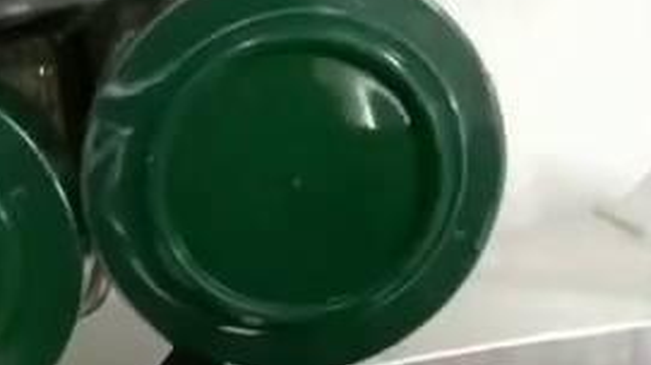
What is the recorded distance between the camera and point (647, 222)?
0.220 metres

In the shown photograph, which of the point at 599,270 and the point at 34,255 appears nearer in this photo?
the point at 34,255

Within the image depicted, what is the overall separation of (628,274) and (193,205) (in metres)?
0.163

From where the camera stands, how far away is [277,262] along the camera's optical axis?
0.269 feet

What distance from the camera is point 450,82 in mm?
83

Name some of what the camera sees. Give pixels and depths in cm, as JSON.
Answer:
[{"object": "green lid", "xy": [234, 342], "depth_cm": 8.3}]

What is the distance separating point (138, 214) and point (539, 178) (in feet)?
0.510

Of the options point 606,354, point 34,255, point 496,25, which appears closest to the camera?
point 34,255

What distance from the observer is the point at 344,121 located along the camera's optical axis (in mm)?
81

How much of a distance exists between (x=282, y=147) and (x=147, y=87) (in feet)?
0.048

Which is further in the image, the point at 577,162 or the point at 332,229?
the point at 577,162

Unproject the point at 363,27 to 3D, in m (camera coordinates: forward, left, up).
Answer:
(0.080, -0.003, 0.015)

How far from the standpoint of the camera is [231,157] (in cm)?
7.9

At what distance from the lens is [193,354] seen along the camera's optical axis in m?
0.084

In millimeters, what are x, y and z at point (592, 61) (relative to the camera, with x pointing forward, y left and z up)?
(212, -64, 29)

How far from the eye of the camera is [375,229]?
83 mm

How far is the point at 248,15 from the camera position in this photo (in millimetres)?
78

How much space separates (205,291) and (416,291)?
0.022 metres
